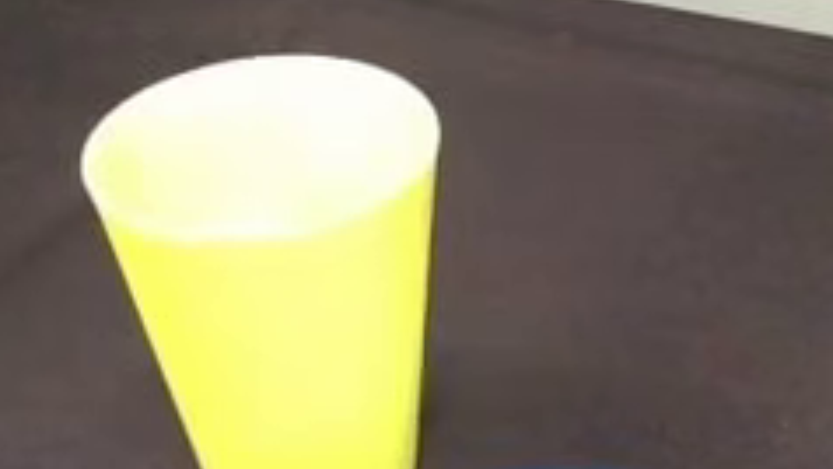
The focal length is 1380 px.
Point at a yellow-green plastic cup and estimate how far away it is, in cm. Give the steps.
Location: (274, 302)
Edges: (131, 301), (428, 301)
Span in pixels = 428 - 131 = 297 px
Physical span ≈ 5.4 cm
Distance from the camera = focal length · physical span / span in pixels = 1380 · 5.4 / 297 = 25.1 cm
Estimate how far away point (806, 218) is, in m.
0.36
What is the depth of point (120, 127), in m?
0.25
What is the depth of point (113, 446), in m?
0.31
